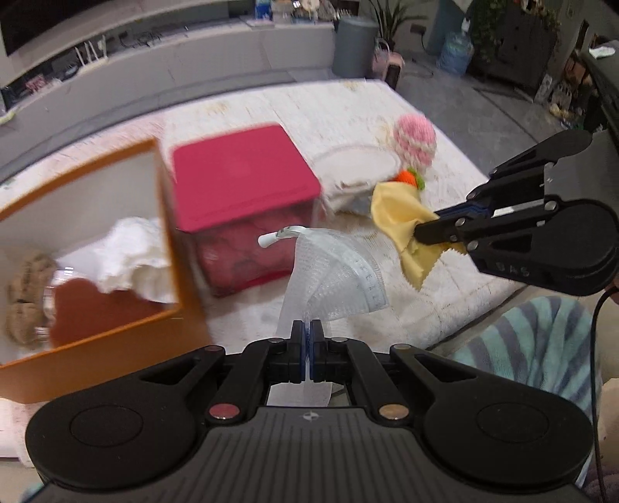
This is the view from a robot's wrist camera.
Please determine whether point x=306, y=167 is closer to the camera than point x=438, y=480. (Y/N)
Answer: N
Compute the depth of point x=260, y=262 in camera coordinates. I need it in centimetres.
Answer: Approximately 28.8cm.
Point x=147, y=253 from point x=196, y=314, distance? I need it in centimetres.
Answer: 7.3cm or so.
